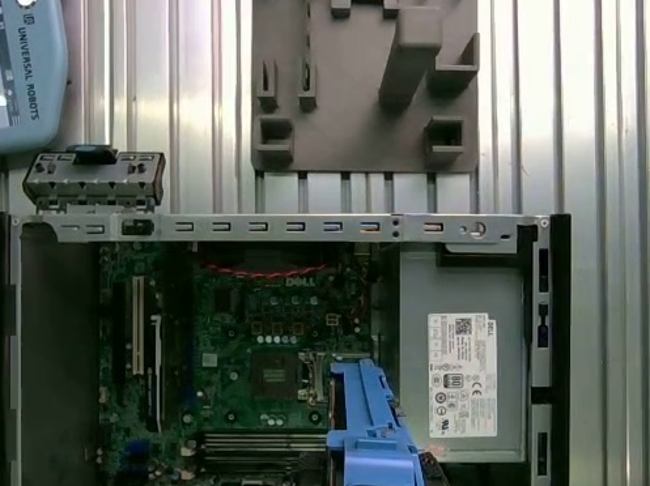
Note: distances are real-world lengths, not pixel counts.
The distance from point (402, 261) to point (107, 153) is 209 mm.
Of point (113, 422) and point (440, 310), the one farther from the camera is point (113, 422).
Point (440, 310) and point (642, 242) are 275 mm apart.
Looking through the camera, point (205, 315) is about 461 mm away.
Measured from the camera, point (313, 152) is 476 mm away.
